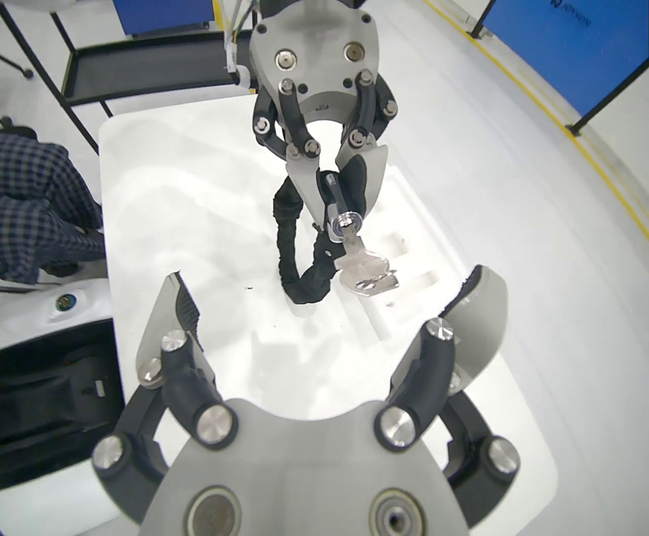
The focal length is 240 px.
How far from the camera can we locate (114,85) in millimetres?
819

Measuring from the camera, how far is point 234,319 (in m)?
0.394

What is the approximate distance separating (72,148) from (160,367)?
1.650 metres

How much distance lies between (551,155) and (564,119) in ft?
2.224

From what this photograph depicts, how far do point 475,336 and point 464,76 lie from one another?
9.141 feet

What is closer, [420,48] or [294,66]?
[294,66]

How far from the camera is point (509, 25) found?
2.139 metres

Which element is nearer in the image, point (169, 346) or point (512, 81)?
point (169, 346)

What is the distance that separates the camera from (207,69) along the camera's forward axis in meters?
0.914

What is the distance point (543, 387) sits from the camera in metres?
1.022

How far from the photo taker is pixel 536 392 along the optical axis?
39.62 inches

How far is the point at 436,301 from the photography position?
0.427 metres

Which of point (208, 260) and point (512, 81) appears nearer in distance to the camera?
point (208, 260)

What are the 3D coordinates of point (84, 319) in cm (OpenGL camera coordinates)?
(-56.8, -16.2, -56.6)

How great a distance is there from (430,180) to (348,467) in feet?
5.248

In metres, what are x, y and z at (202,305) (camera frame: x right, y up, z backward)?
(-0.184, -0.084, -0.393)

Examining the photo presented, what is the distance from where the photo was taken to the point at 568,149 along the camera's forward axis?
184.3 centimetres

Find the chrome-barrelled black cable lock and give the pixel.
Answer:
[286,244]
